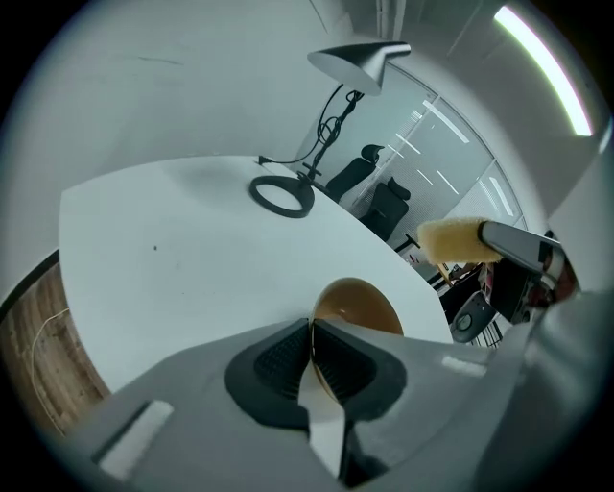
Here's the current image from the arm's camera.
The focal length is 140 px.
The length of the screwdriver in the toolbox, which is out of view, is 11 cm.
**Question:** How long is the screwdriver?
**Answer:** The screwdriver is 11 cm long.

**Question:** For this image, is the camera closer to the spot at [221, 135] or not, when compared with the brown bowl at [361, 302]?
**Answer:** no

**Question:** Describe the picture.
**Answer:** A fisheye view past gripper fingers shows a white table with a lamp and a brown bowl, a yellowish sponge-like item held at the right, and office chairs near a glass wall.

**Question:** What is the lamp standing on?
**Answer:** The white table

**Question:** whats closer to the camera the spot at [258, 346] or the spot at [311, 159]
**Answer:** the spot at [258, 346]

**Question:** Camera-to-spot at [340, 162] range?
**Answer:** 5.6 ft

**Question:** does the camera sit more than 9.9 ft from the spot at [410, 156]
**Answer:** no

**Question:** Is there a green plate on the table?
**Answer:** No, there is no green plate on the table.

